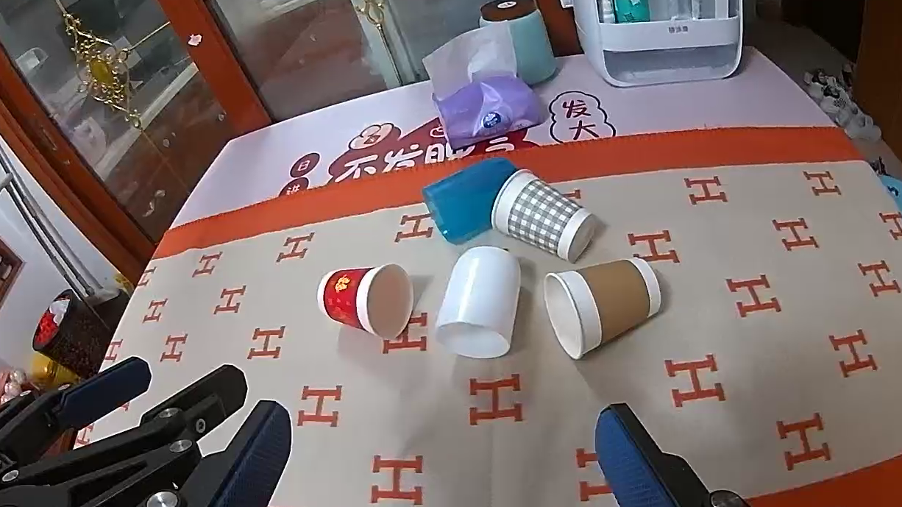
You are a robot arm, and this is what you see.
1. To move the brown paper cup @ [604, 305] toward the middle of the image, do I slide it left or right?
Left.
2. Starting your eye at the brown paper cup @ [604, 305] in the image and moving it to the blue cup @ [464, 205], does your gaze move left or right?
Left.
